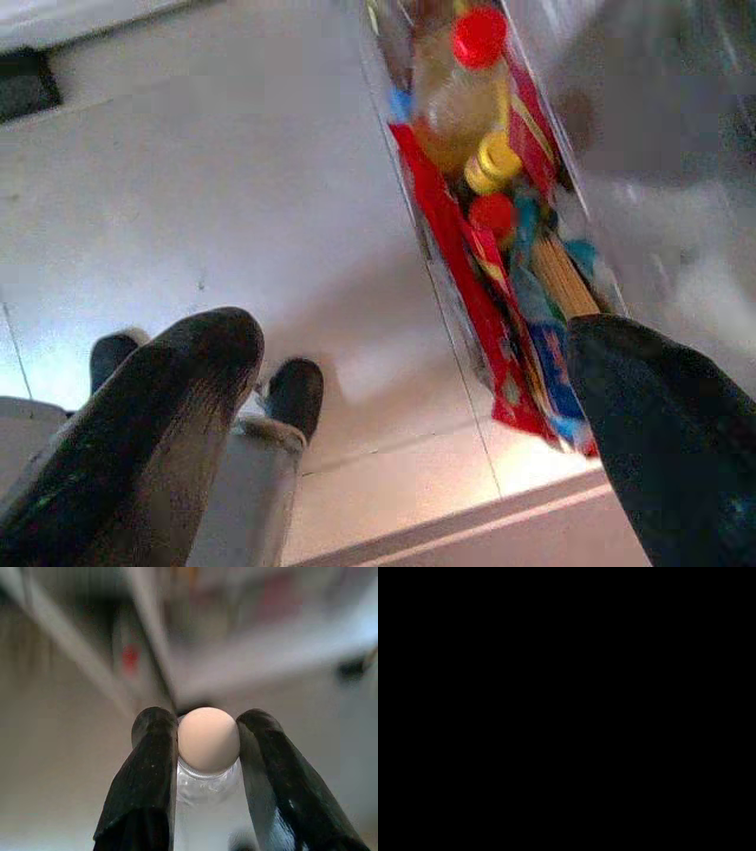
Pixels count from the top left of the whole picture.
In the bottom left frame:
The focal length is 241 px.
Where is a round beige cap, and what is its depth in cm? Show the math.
Location: (208, 739)
Edge pixels: (206, 707), (210, 773)
Size in the image = √((210 - 206)² + (773 - 707)²) = 66 px
Physical size ≈ 2.7 cm
Distance from the camera = focal length × physical size / size in the image = 241 × 2.7 / 66 = 9.9 cm
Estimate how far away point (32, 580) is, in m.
0.331
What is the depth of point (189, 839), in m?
0.635
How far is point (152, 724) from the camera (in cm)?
8.5
